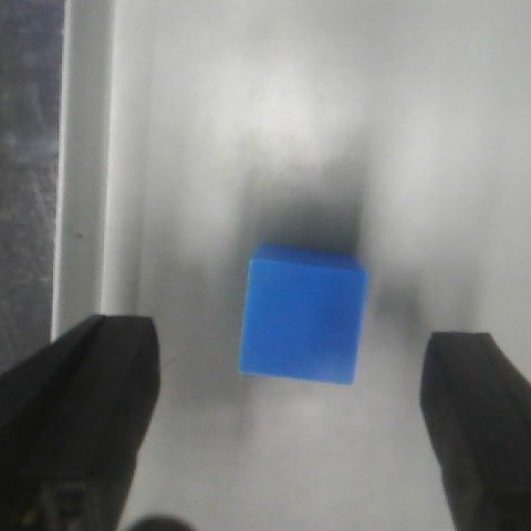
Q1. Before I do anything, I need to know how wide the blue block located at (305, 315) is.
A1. 36 mm.

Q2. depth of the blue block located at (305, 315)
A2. 166 mm.

